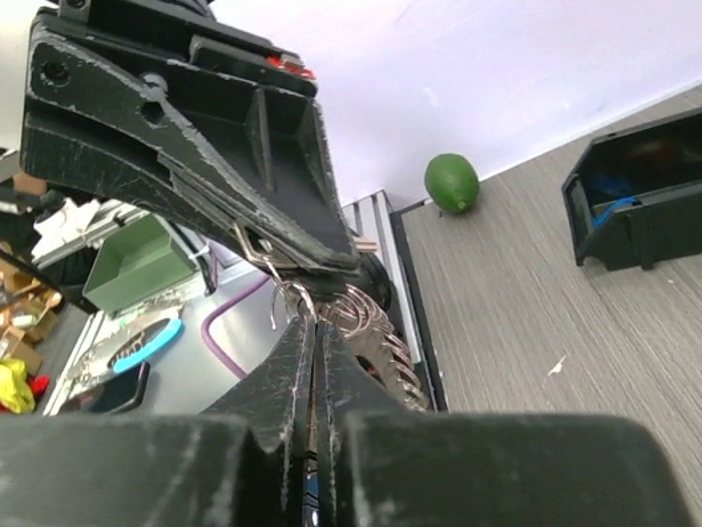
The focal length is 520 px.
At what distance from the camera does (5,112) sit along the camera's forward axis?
184mm

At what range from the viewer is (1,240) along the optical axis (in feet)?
4.731

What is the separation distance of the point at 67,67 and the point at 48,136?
0.026 m

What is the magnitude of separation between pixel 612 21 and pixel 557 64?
0.074m

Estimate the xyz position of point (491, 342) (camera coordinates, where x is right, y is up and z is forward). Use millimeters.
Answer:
(133, -75, 501)

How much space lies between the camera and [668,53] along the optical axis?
68.7cm

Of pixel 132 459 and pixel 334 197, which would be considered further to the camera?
pixel 334 197

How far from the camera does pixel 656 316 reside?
44.5 cm

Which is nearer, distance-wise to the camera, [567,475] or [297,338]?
[567,475]

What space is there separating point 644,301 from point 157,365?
0.598m

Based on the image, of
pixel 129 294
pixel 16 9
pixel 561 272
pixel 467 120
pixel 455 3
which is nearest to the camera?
pixel 16 9

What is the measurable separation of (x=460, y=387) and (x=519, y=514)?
1.535 feet

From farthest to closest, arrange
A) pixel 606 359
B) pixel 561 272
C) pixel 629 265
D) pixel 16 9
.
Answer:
pixel 561 272 → pixel 629 265 → pixel 606 359 → pixel 16 9

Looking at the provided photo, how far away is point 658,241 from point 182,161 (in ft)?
1.425

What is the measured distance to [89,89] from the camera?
0.534 ft

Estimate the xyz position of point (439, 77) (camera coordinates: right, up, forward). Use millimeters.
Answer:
(115, 244, 693)

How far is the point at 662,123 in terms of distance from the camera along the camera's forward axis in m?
0.497

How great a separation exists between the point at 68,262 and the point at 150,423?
5.236ft

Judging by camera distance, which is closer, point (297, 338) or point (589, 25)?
point (297, 338)

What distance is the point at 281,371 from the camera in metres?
0.102

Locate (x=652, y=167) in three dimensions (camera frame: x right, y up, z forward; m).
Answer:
(0.296, 0.095, 0.526)

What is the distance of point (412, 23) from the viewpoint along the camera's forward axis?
650 millimetres

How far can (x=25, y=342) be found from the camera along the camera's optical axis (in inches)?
112.49
